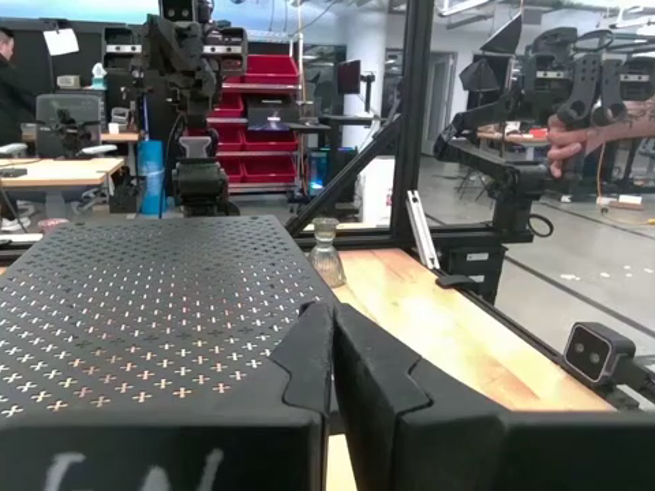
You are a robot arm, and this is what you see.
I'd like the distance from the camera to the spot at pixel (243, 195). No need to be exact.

approximately 477cm

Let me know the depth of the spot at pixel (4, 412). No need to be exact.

approximately 16cm

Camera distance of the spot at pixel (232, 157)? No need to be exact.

approximately 455cm

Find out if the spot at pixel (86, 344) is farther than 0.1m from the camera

yes

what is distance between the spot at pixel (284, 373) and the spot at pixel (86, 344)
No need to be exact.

approximately 18cm

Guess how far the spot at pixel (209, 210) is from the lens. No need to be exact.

approximately 73cm

